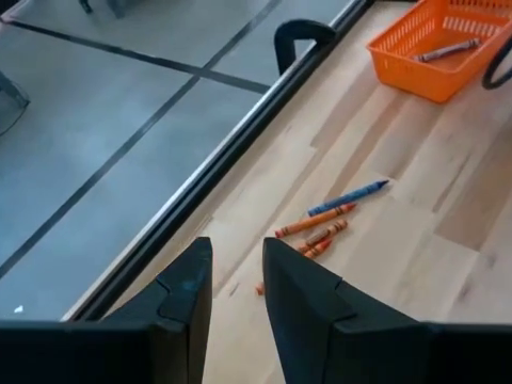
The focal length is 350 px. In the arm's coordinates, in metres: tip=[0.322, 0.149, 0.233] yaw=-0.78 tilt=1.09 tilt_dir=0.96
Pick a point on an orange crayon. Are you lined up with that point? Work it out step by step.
Orange crayon: at (329, 214)
Where the gripper would land if it went straight down: below the image
Offset right in the image ≈ 0.048 m
Offset up in the image ≈ 0.168 m
Image right, in the arm's axes = (cos(yaw), sin(yaw)) = (cos(-0.78), sin(-0.78)) = (0.711, -0.703)
Image up, in the arm's axes = (-sin(yaw), cos(yaw)) = (0.703, 0.711)
Move = offset right × image right + offset up × image up = 0.048 × (0.711, -0.703) + 0.168 × (0.703, 0.711) = (0.152, 0.086) m
Goal = tip + move = (0.322, 0.149) + (0.152, 0.086) = (0.474, 0.235) m
Distance to move = √(0.152² + 0.086²) = 0.175 m
Lined up (within 0.02 m)? 0.175 ≥ 0.02, so no
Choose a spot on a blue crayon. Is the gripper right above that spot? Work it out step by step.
Blue crayon: at (371, 188)
Where the gripper would land if it went straight down: below the image
Offset right in the image ≈ 0.098 m
Offset up in the image ≈ 0.191 m
Image right, in the arm's axes = (cos(yaw), sin(yaw)) = (cos(-0.78), sin(-0.78)) = (0.711, -0.703)
Image up, in the arm's axes = (-sin(yaw), cos(yaw)) = (0.703, 0.711)
Move = offset right × image right + offset up × image up = 0.098 × (0.711, -0.703) + 0.191 × (0.703, 0.711) = (0.204, 0.067) m
Goal = tip + move = (0.322, 0.149) + (0.204, 0.067) = (0.526, 0.216) m
Distance to move = √(0.204² + 0.067²) = 0.215 m
Lined up (within 0.02 m)? 0.215 ≥ 0.02, so no
